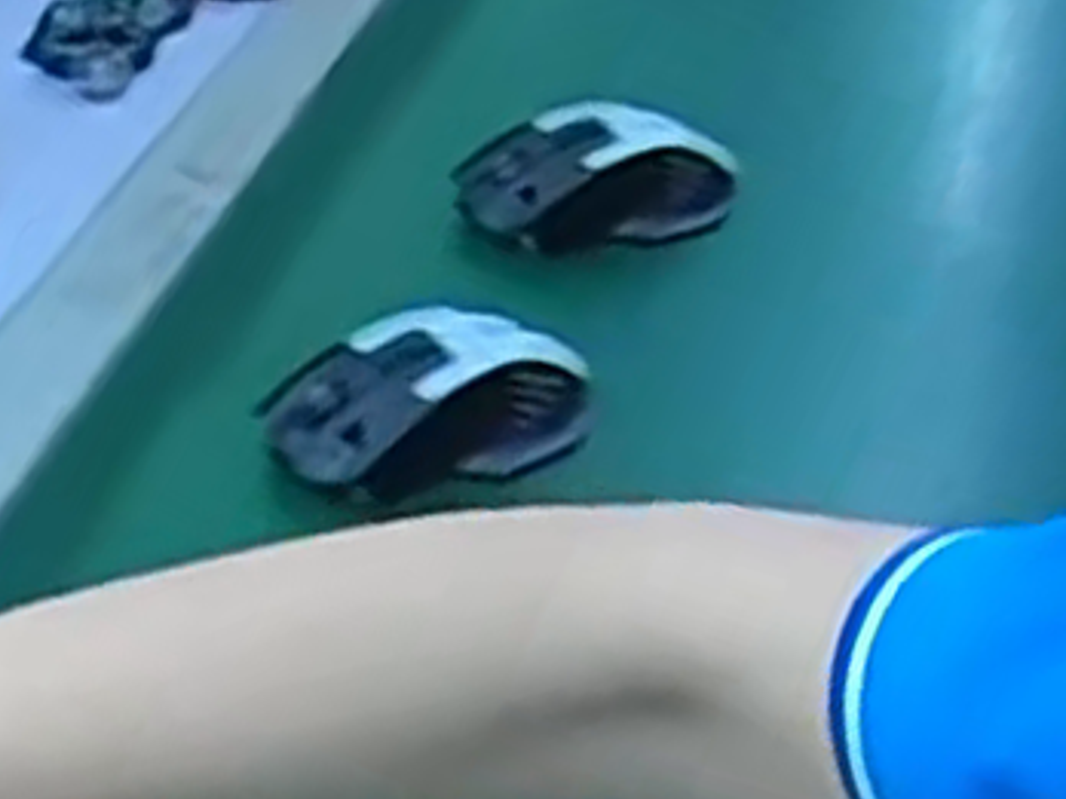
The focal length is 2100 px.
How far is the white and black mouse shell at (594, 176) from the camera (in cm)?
79.3
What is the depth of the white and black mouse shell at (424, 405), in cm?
68.5
